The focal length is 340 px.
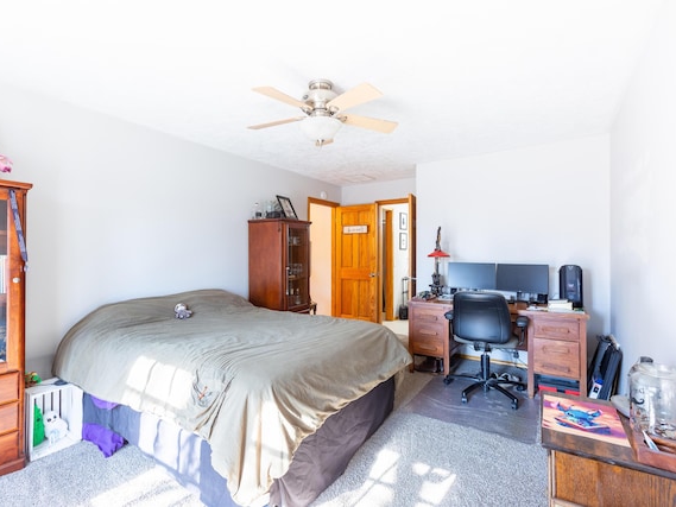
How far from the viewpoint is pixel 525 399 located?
307cm

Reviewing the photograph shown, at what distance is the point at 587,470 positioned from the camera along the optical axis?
1.05m

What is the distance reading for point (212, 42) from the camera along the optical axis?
1834mm

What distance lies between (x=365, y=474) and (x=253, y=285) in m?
2.64

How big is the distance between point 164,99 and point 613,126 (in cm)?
375

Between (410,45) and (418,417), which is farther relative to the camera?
(418,417)

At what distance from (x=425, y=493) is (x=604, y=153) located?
346cm

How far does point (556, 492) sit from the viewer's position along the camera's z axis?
1089mm

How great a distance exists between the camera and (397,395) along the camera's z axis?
3.10 metres

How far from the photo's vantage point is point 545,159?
369 cm

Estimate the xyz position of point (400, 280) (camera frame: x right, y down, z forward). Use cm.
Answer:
(122, 53, 673)

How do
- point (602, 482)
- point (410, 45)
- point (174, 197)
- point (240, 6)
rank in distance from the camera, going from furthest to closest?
point (174, 197) → point (410, 45) → point (240, 6) → point (602, 482)

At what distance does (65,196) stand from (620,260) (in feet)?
14.3

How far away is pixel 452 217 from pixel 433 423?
2.46 metres

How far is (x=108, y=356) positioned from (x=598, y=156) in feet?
14.8

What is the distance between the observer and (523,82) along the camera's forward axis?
7.67ft

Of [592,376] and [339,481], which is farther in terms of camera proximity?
[592,376]

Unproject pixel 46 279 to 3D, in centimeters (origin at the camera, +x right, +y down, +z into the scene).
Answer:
(-216, 19, 248)

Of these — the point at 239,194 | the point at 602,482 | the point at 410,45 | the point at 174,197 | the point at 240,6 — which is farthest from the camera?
the point at 239,194

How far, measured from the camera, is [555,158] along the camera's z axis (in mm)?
3644

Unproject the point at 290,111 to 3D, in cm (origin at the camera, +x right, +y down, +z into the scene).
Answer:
(-38, -114, 275)

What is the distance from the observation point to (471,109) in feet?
9.09

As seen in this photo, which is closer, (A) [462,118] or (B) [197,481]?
(B) [197,481]
